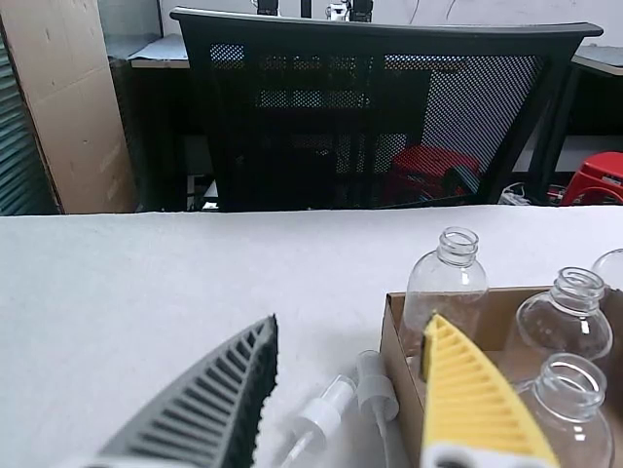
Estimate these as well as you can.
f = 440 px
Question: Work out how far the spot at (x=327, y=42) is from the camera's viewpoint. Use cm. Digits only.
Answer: 63.3

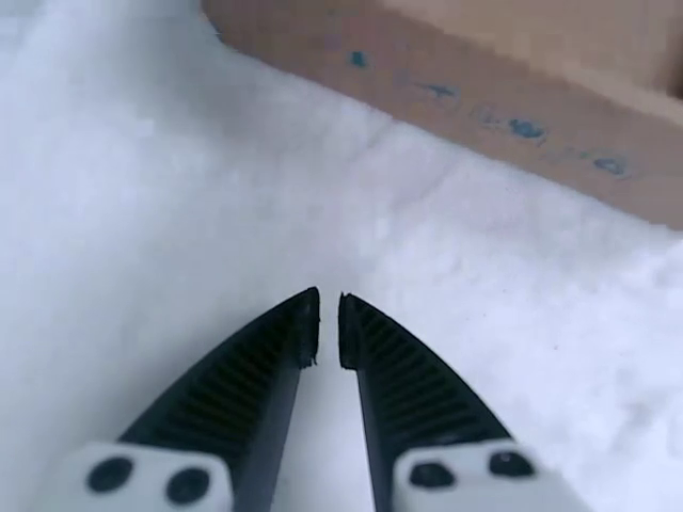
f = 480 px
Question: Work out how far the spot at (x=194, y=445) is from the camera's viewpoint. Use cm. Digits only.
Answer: 8.3

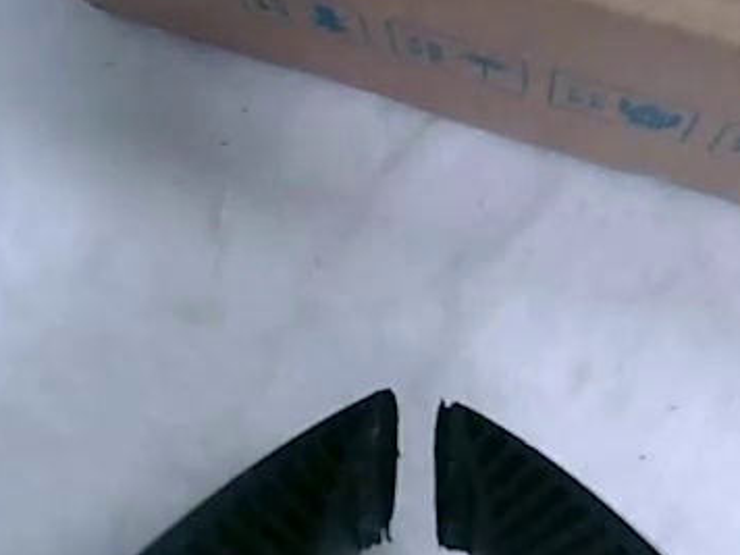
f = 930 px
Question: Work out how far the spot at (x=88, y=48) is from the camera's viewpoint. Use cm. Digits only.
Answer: 17.2

